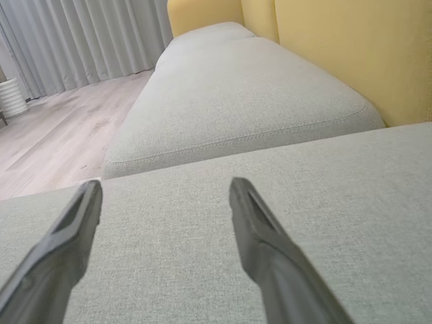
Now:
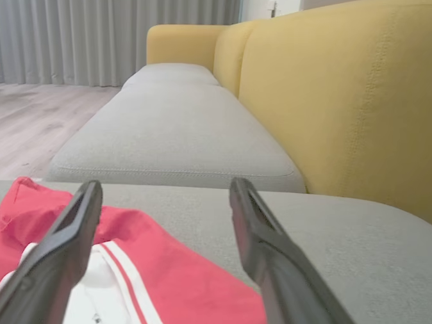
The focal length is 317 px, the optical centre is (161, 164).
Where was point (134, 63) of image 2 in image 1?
[162, 40]
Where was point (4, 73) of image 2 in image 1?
[44, 86]
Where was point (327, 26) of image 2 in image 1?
out of view
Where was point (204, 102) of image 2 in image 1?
[243, 58]
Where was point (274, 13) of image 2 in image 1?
out of view
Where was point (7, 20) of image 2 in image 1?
[33, 35]
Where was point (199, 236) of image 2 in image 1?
[275, 204]
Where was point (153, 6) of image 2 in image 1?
out of view
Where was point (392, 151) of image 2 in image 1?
out of view
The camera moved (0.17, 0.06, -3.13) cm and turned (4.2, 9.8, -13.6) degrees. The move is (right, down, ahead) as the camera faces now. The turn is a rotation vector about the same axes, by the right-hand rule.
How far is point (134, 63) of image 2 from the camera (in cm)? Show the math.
Match in image 1: (162, 40)
Lens distortion: small
Corrected for the turn = (162, 40) rotated by (-4.2, -9.8, 13.6) degrees = (135, 63)
Parallax in x = 135 − 134 = 1 px, too small to triangulate
Depth ≈ 363.2 cm
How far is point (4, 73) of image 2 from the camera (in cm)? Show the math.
Match in image 1: (44, 86)
Lens distortion: small
Corrected for the turn = (44, 86) rotated by (-4.2, -9.8, 13.6) degrees = (2, 72)
Parallax in x = 2 − 4 = -2 px, too small to triangulate
Depth ≈ 376.6 cm
